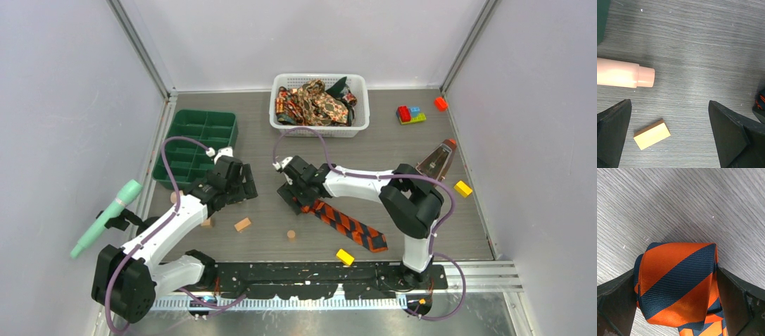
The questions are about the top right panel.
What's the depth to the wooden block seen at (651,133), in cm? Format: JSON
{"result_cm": 22.2}
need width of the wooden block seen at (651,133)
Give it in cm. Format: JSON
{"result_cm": 2.7}
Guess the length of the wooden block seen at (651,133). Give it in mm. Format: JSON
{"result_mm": 51}
